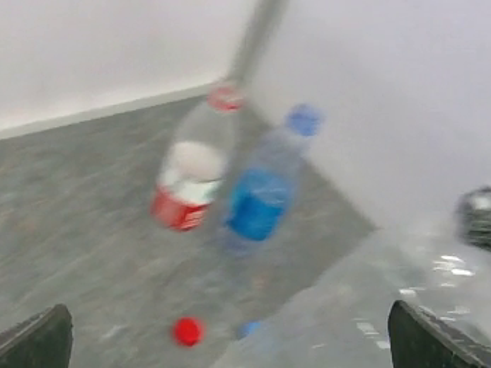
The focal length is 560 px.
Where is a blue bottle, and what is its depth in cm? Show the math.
Location: (262, 197)
Endpoints: (245, 168), (296, 190)
Size in the image = √((296 − 245)² + (190 − 168)²) = 56 px
Actual size ≈ 6.5 cm
Distance from the camera = focal length × actual size ÷ size in the image = 560 × 6.5 ÷ 56 = 65.0 cm
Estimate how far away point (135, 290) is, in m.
0.63
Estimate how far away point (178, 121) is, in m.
0.85
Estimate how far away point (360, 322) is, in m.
0.26
